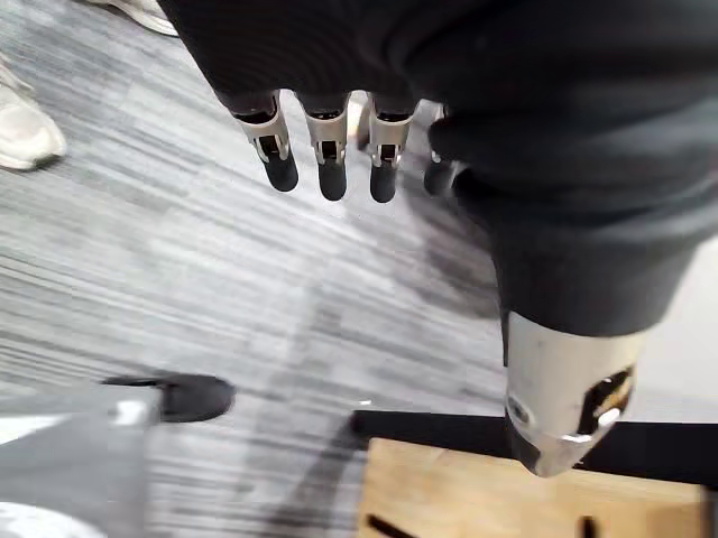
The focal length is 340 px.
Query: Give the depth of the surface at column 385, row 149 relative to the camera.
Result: 16.3 centimetres.
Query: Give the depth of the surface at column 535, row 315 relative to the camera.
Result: 7.1 centimetres.
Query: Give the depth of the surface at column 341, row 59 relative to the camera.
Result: 7.2 centimetres.
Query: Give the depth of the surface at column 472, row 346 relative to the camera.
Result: 82.5 centimetres.
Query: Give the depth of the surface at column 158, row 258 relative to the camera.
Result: 59.3 centimetres.
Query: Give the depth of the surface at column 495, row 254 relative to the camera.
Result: 7.4 centimetres.
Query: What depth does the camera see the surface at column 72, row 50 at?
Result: 64.1 centimetres.
